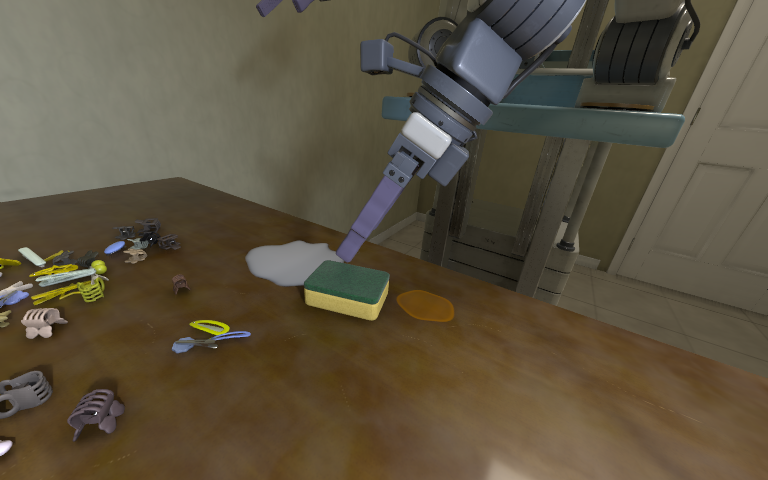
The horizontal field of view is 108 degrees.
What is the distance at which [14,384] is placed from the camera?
0.217 meters

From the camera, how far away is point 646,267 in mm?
1924

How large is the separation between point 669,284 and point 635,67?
2.159 meters

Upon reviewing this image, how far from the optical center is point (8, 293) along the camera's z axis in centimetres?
32.1

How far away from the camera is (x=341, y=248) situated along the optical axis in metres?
0.277

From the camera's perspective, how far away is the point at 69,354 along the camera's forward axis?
26.4cm

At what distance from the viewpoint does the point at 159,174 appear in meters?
0.861

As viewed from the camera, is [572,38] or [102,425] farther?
[572,38]

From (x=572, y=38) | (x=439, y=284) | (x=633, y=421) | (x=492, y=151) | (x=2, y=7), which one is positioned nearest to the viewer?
(x=633, y=421)

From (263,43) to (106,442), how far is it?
1206mm

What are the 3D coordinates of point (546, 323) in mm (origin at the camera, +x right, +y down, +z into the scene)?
(203, 104, 352)

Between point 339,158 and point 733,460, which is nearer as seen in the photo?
point 733,460

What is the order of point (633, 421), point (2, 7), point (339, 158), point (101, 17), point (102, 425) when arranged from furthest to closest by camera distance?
point (339, 158) → point (101, 17) → point (2, 7) → point (633, 421) → point (102, 425)

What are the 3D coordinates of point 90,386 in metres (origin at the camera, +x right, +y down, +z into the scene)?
(-0.247, 0.124, 0.237)

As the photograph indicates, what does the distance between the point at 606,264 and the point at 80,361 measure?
8.542 ft

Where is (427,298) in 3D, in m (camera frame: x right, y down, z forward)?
(0.059, 0.079, 0.380)

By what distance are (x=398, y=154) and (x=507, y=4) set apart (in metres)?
0.120

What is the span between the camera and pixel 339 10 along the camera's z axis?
1264mm

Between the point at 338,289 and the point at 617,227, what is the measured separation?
7.593 feet

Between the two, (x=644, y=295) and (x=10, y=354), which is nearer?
(x=10, y=354)

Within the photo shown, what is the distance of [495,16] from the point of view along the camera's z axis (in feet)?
0.648

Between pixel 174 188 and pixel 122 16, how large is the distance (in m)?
0.440

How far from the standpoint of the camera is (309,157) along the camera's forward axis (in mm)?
1358
